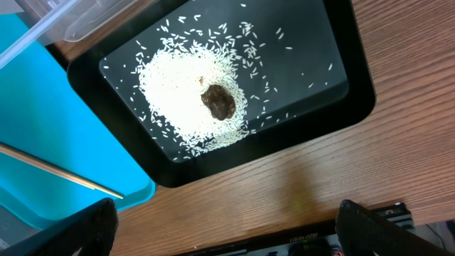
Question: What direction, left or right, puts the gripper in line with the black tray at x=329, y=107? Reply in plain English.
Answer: Measured against the claw, the black tray at x=329, y=107 lies right.

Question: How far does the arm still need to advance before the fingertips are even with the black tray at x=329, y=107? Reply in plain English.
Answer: Counting only the direction the gripper points, the black tray at x=329, y=107 is ahead of the jaw tips by 0.176 meters.

